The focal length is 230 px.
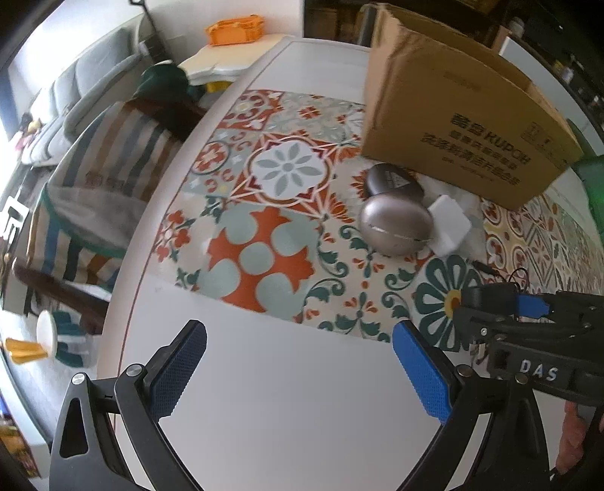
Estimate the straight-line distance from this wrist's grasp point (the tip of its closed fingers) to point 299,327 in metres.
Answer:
0.04

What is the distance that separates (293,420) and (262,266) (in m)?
0.13

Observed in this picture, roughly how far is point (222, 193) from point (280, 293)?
0.11 metres

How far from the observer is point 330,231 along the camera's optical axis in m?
0.20

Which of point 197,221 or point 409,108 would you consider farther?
point 197,221

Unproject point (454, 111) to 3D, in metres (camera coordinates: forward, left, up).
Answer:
(0.128, -0.124, 0.116)

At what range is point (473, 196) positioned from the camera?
212mm

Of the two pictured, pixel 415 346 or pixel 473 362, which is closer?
pixel 415 346

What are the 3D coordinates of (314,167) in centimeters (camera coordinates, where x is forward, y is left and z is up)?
(21.7, -1.5, 8.8)

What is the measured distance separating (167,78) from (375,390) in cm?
44.6

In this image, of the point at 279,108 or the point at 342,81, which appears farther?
the point at 342,81

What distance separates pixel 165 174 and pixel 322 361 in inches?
9.50

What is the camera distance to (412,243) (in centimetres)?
16.2

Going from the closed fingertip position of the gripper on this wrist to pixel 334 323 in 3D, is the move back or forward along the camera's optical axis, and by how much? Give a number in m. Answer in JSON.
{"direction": "forward", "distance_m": 0.039}

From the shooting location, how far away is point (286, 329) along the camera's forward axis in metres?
0.17

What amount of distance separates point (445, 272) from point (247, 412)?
207 millimetres

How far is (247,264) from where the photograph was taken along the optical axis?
0.607 feet

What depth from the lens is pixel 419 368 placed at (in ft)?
0.25

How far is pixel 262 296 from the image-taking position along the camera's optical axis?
6.95 inches

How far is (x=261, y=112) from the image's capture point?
249mm

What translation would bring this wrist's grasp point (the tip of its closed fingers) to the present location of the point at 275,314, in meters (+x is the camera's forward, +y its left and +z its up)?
(0.042, 0.018, -0.009)

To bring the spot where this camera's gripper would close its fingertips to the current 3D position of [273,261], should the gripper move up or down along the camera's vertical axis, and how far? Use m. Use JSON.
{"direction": "up", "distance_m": 0.031}

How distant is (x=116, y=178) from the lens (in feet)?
0.74

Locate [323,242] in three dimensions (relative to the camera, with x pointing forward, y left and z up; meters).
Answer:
(0.192, -0.020, 0.012)

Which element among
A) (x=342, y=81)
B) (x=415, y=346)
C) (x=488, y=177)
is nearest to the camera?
(x=415, y=346)

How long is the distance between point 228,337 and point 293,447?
0.345ft

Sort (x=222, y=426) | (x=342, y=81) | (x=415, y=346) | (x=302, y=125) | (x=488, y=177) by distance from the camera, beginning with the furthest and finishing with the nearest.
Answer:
(x=342, y=81)
(x=302, y=125)
(x=488, y=177)
(x=222, y=426)
(x=415, y=346)
